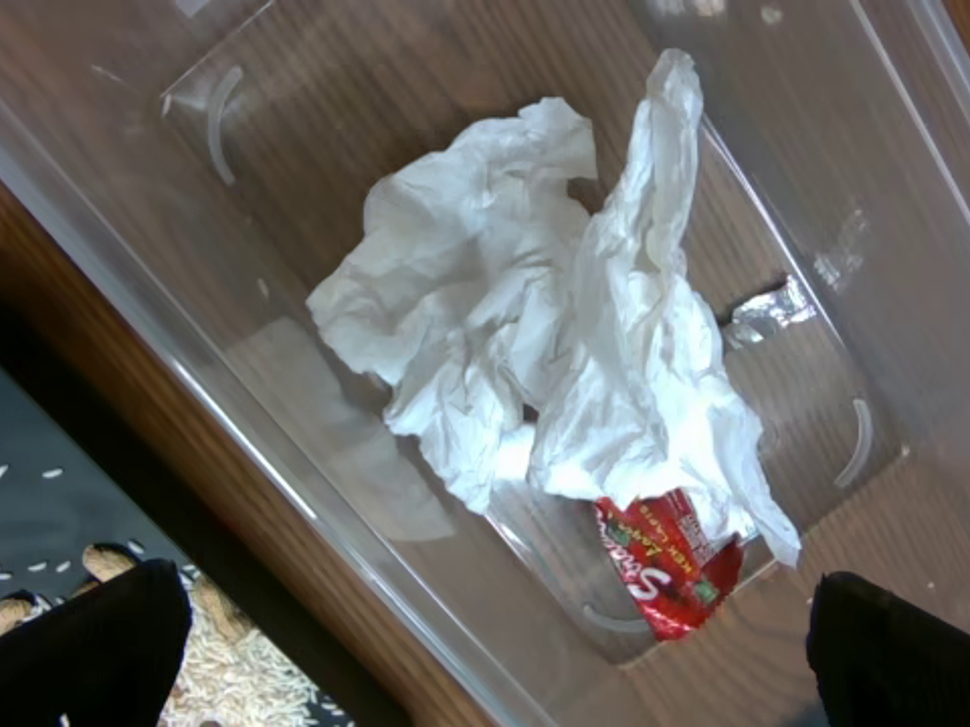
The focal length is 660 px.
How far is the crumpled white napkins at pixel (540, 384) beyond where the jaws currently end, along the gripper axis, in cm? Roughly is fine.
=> The approach depth from the fingertips to the crumpled white napkins at pixel (540, 384) is about 10 cm.
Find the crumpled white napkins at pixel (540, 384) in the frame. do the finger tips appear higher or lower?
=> The finger tips are lower in the frame.
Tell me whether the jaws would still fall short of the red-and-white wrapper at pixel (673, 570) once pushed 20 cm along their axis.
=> nope
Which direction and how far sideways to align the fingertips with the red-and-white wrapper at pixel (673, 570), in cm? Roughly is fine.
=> Measured sideways from the fingers, the position of the red-and-white wrapper at pixel (673, 570) is 6 cm right.
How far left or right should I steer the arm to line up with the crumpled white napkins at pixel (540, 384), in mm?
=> Measured left/right from the fingertips, the crumpled white napkins at pixel (540, 384) sits 12 mm right.
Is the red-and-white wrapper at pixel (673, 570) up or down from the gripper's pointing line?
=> To aim directly at the red-and-white wrapper at pixel (673, 570), the end effector must shift, in its own frame, down.
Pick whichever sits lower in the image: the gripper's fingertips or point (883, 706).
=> Point (883, 706) is lower in the image.
